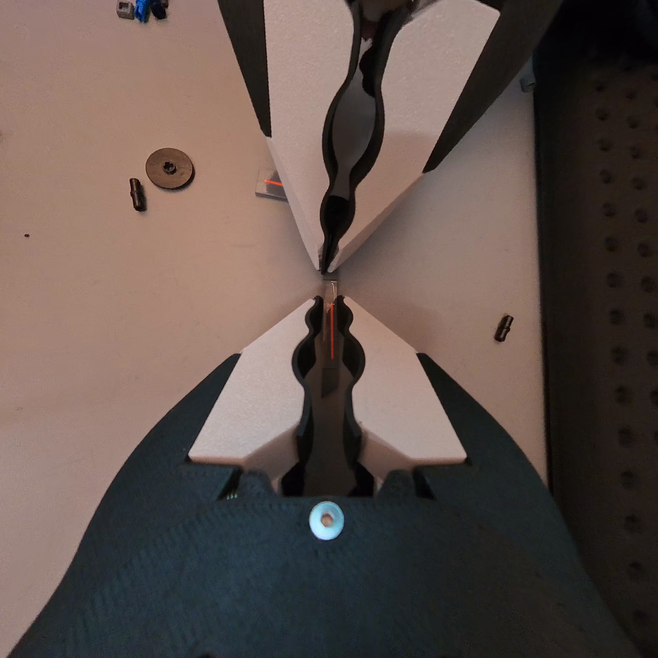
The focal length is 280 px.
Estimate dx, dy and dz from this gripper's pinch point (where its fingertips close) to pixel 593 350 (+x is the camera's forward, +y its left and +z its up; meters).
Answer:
(0.003, -0.148, -0.027)

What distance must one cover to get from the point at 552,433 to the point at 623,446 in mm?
31

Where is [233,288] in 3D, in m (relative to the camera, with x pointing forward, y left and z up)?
(0.149, 0.051, 0.022)

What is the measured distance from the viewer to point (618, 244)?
0.535ft

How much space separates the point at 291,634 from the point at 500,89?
13.3cm

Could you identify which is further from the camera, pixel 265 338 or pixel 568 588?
pixel 265 338

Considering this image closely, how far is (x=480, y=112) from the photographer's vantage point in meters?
0.086

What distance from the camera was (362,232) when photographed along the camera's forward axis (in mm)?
120

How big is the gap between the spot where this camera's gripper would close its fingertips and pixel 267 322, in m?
0.035

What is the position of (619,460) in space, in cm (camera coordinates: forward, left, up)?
(14.6, -15.3, -6.9)

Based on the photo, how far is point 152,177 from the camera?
0.147 meters

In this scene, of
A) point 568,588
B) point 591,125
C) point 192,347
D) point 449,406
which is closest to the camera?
point 568,588

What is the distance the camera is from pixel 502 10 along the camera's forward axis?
0.071 m

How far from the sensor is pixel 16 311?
0.133 m

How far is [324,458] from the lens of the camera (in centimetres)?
14.4

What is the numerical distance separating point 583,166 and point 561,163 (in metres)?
0.011

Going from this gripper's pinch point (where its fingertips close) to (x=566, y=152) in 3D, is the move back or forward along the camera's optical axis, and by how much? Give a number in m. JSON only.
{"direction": "forward", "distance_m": 0.022}

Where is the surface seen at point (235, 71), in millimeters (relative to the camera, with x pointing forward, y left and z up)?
(165, 56, 153)

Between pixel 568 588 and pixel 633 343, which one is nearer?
pixel 568 588

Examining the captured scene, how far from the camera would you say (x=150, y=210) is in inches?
5.82

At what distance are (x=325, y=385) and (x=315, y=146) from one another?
0.355ft

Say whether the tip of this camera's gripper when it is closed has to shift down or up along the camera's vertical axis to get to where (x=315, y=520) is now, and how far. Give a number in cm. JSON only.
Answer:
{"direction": "down", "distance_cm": 5.0}

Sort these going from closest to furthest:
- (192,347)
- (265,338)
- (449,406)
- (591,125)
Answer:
1. (449,406)
2. (265,338)
3. (192,347)
4. (591,125)

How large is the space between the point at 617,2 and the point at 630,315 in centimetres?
18.3

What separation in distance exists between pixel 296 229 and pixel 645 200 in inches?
8.45

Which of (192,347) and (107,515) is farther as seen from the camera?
(192,347)

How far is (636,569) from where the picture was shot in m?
0.139
